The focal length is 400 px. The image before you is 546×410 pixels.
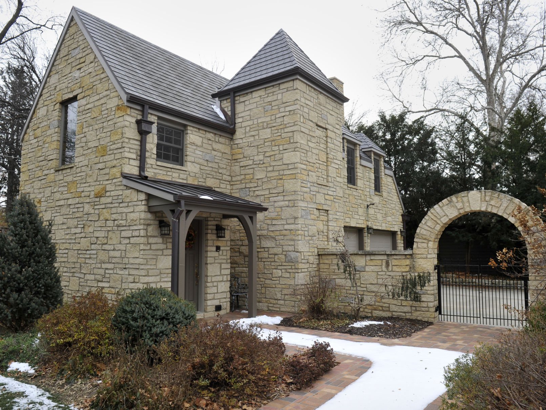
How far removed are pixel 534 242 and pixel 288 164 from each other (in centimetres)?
652

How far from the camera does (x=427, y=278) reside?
891 cm

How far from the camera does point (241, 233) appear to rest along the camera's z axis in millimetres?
11232

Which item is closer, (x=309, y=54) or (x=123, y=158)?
(x=123, y=158)

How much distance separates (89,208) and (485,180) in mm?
16973

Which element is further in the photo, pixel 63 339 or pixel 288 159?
pixel 288 159

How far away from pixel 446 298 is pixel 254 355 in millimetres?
10379

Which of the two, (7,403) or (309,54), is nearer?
(7,403)

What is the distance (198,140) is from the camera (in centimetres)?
1067

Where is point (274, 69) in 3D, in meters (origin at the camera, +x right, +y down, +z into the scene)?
(0.05, -3.78, 11.18)

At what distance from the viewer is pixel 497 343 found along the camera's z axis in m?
6.24

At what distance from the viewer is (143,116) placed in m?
9.38

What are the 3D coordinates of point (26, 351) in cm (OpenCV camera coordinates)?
(-360, 214, 592)

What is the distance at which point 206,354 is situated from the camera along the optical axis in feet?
15.3

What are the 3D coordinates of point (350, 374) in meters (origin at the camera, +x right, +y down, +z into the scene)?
(1.02, 2.23, 5.28)

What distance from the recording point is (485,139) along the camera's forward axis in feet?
60.6

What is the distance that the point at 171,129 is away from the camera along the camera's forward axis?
10.2 meters

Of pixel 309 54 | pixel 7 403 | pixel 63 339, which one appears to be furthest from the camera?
pixel 309 54

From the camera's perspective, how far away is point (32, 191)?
37.9 feet

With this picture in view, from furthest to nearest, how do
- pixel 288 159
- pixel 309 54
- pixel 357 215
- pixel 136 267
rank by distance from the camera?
pixel 309 54, pixel 357 215, pixel 288 159, pixel 136 267

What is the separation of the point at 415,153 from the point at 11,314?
20034mm

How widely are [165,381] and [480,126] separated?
22.8m

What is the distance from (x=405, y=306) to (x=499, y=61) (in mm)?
17520
